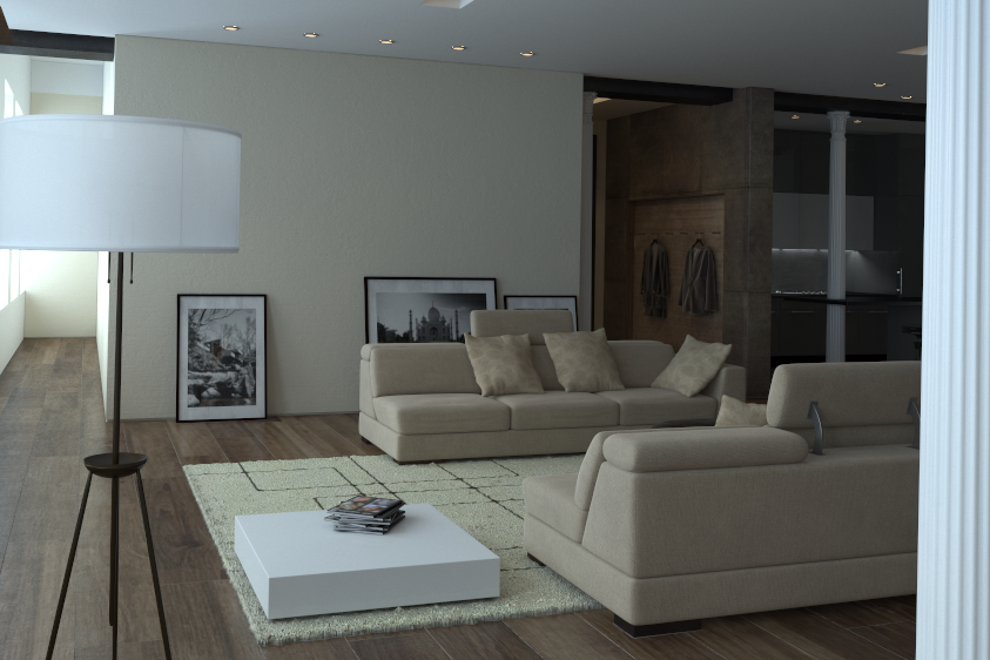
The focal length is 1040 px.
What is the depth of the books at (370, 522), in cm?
451.7
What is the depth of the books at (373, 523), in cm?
451.0
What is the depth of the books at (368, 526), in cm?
450.9
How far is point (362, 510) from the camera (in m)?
4.512
